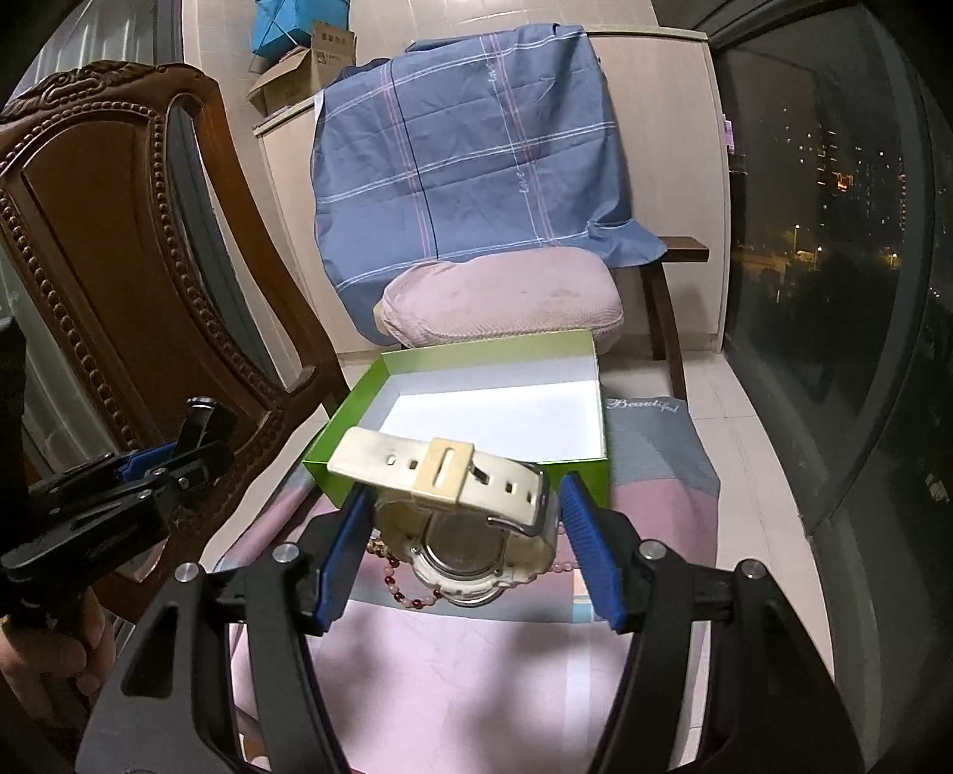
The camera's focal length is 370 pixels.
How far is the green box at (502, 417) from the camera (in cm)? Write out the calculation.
Physical span ~ 29.2 cm
Opposite edges: (331, 418), (602, 417)
Span in pixels = sqrt((602 - 331)**2 + (418 - 417)**2) = 271 px
Depth = focal length * physical span / span in pixels = 370 * 29.2 / 271 = 39.9 cm
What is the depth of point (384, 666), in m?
0.206
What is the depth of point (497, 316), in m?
0.474
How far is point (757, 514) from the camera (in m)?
0.601
